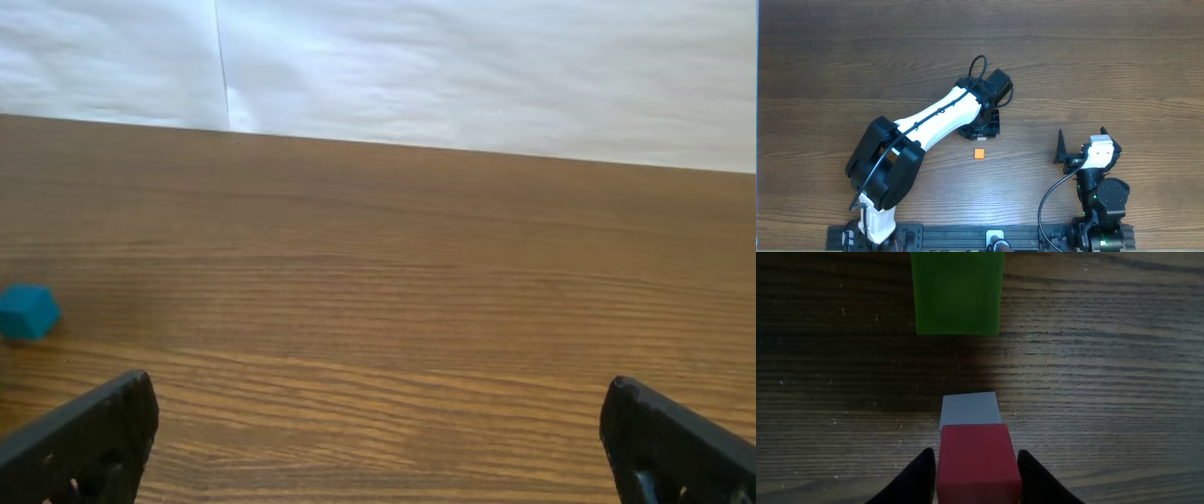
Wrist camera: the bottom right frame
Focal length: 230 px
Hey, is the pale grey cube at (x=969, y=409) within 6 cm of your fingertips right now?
Yes.
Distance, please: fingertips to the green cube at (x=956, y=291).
0.068 m.
